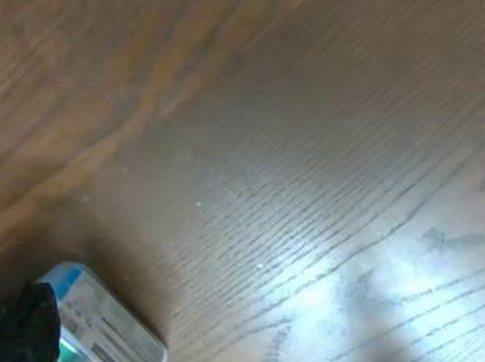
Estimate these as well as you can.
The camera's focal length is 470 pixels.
**Question:** Sideways and up-down adjustment to point the claw at the small blue-and-white box at 105,345? Tell me briefly.
**Answer:** Needs 12.2 centimeters left and 17.4 centimeters down to point at the small blue-and-white box at 105,345.

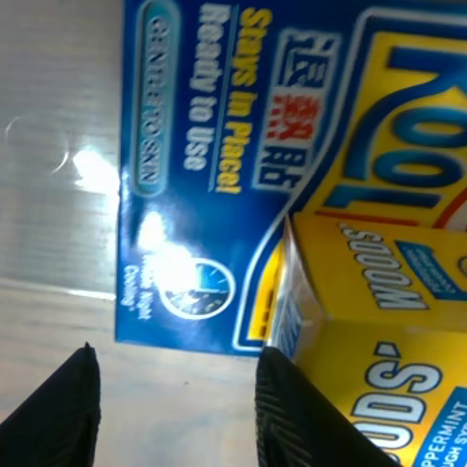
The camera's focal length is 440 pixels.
**Question:** Sideways and up-down adjustment to point the claw at the Kool box at 318,140? Tell me briefly.
**Answer:** Needs 3.2 centimeters right and 4.6 centimeters up to point at the Kool box at 318,140.

